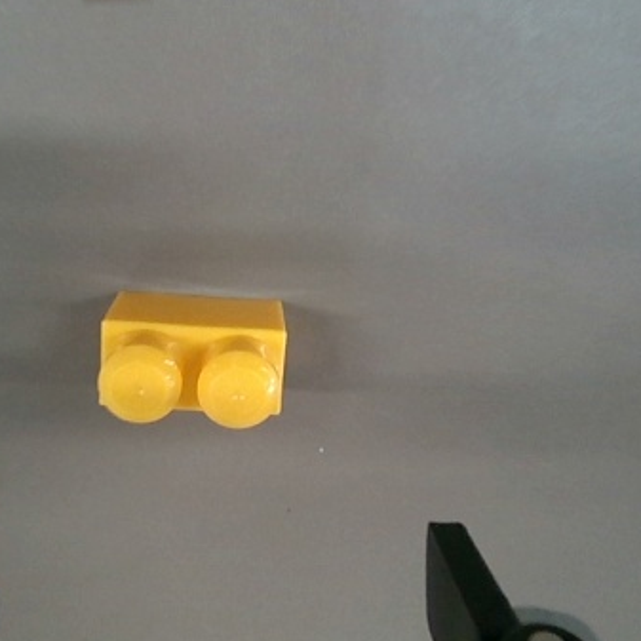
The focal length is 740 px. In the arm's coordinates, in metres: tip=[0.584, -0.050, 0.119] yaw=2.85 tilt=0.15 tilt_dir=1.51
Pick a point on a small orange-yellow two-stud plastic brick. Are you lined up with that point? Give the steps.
Small orange-yellow two-stud plastic brick: at (187, 352)
Going straight down, the gripper lands at: (218, 402)
Gap right in the picture ≈ -0.010 m
Gap up in the picture ≈ 0.010 m
Picture right, in the arm's axes = (cos(yaw), sin(yaw)) = (cos(2.85), sin(2.85)) = (-0.958, 0.287)
Picture up, in the arm's axes = (-sin(yaw), cos(yaw)) = (-0.287, -0.958)
Move = gap right × picture right + gap up × picture up = -0.010 × (-0.958, 0.287) + 0.010 × (-0.287, -0.958) = (0.007, -0.012) m
Target = tip + move = (0.584, -0.050) + (0.007, -0.012) = (0.591, -0.062) m
Length of the move = √(0.007² + (-0.012)²) = 0.014 m
Lined up (within 0.02 m)? 0.014 < 0.02, so yes
